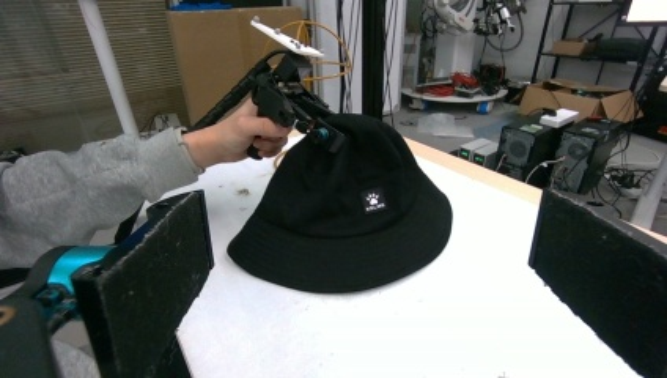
I want to know how far pixel (120, 18) is from the camera.
[1] 2.34 meters [2] 4.34 meters
[1]
Depth of pixel (343, 287) from the viewer?
[1] 0.21 meters [2] 0.38 meters [3] 0.12 meters
[2]
depth of pixel (419, 104)
[1] 3.26 meters [2] 4.88 meters
[1]
What distance is pixel (463, 207) from the camera at?
[1] 2.49 meters [2] 0.24 meters [3] 1.15 meters [4] 0.53 meters
[4]
What distance separates pixel (475, 62) from the camera?
[1] 5.93 meters [2] 3.64 meters
[2]
Say the depth of pixel (128, 40).
[1] 5.32 meters [2] 2.42 meters [3] 11.69 meters [4] 25.71 meters
[2]
Estimate, in the real 3D scene, the distance from pixel (419, 104) to pixel (128, 40).
[1] 2.45 meters [2] 11.54 meters [3] 5.31 meters
[1]
